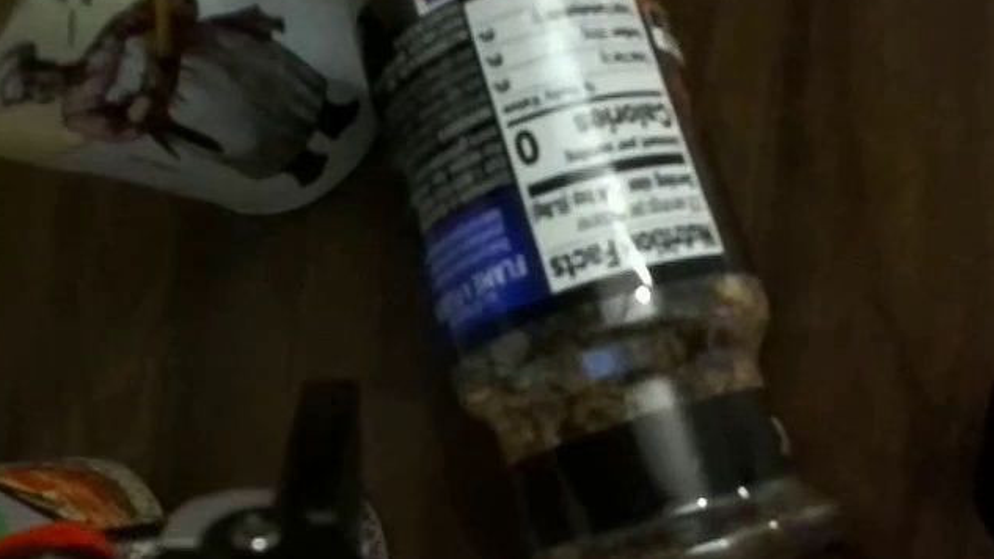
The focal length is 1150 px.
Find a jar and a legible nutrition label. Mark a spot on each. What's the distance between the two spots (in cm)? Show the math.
Jar: pixel (600, 303), depth ≈ 16.5 cm
Legible nutrition label: pixel (606, 178), depth ≈ 16.7 cm
Difference across the image ≈ 1.8 cm
Depth difference = 16.7 − 16.5 = 0.2 cm
Straight-line distance = √(difference across the image² + depth difference²) = √(1.8² + 0.2²) = 1.8 cm
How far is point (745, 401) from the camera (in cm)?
17.0
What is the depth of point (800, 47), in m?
0.203
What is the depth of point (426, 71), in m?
0.178
